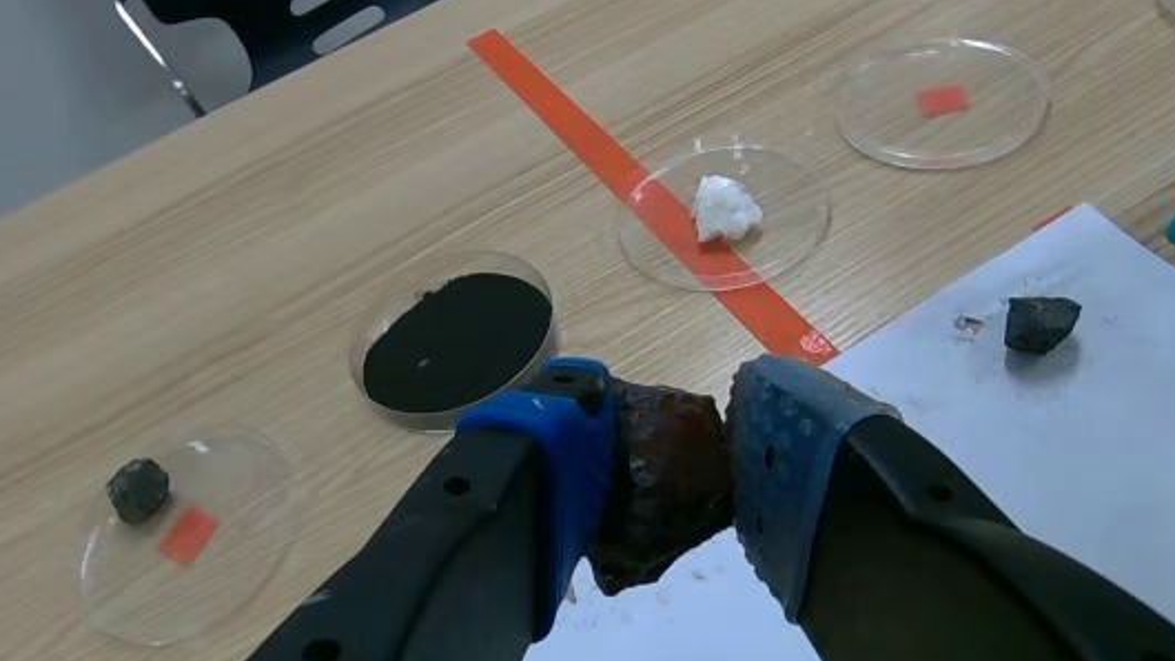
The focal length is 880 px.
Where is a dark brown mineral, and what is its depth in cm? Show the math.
Pixel: (657, 500)
Edge pixels: (615, 487), (732, 504)
Apparent span = √((732 - 615)² + (504 - 487)²) = 118 px
Real span ≈ 2.0 cm
Depth = focal length · real span / apparent span = 880 · 2.0 / 118 = 14.9 cm
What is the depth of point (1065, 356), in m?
0.305
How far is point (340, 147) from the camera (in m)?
0.481
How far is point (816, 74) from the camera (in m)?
0.431
